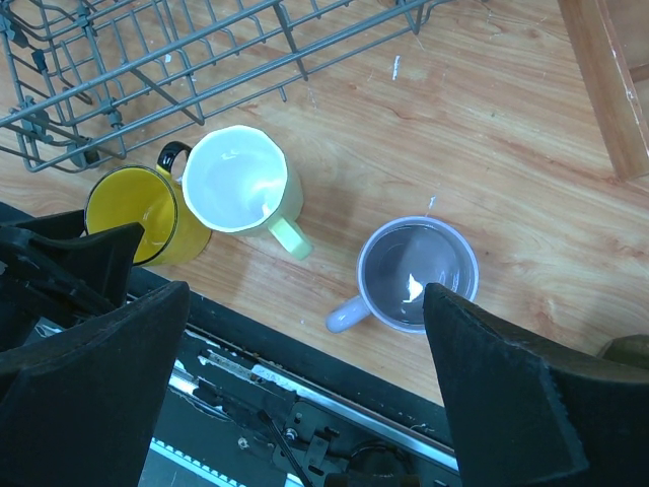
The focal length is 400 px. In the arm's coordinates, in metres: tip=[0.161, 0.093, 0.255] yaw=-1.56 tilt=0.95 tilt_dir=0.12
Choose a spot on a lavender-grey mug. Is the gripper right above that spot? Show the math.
Lavender-grey mug: at (411, 253)
Going straight down, the gripper lands at: (350, 280)
Gap right in the image ≈ 0.059 m
Gap up in the image ≈ 0.026 m
Image right, in the arm's axes = (cos(yaw), sin(yaw)) = (cos(-1.56), sin(-1.56)) = (0.011, -1.000)
Image up, in the arm's axes = (-sin(yaw), cos(yaw)) = (1.000, 0.011)
Move = gap right × image right + gap up × image up = 0.059 × (0.011, -1.000) + 0.026 × (1.000, 0.011) = (0.027, -0.059) m
New position = tip + move = (0.161, 0.093) + (0.027, -0.059) = (0.188, 0.034) m
Length of the move = √(0.027² + (-0.059)²) = 0.065 m
Lined up (within 0.02 m)? 0.065 ≥ 0.02, so no
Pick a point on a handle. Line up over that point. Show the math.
Handle: at (355, 309)
Going straight down, the gripper lands at: (350, 280)
Gap right in the image ≈ 0.010 m
Gap up in the image ≈ -0.022 m
Image right, in the arm's axes = (cos(yaw), sin(yaw)) = (cos(-1.56), sin(-1.56)) = (0.011, -1.000)
Image up, in the arm's axes = (-sin(yaw), cos(yaw)) = (1.000, 0.011)
Move = gap right × image right + gap up × image up = 0.010 × (0.011, -1.000) + (-0.022) × (1.000, 0.011) = (-0.022, -0.010) m
New position = tip + move = (0.161, 0.093) + (-0.022, -0.010) = (0.139, 0.083) m
Length of the move = √((-0.022)² + (-0.010)²) = 0.024 m
Lined up to begin with (within 0.02 m)? 0.024 ≥ 0.02, so no
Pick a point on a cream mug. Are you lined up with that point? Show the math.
Cream mug: at (241, 188)
Going straight down, the gripper lands at: (350, 280)
Gap right in the image ≈ -0.090 m
Gap up in the image ≈ 0.081 m
Image right, in the arm's axes = (cos(yaw), sin(yaw)) = (cos(-1.56), sin(-1.56)) = (0.011, -1.000)
Image up, in the arm's axes = (-sin(yaw), cos(yaw)) = (1.000, 0.011)
Move = gap right × image right + gap up × image up = -0.090 × (0.011, -1.000) + 0.081 × (1.000, 0.011) = (0.080, 0.091) m
New position = tip + move = (0.161, 0.093) + (0.080, 0.091) = (0.241, 0.184) m
Length of the move = √(0.080² + 0.091²) = 0.121 m
Lined up (within 0.02 m)? 0.121 ≥ 0.02, so no
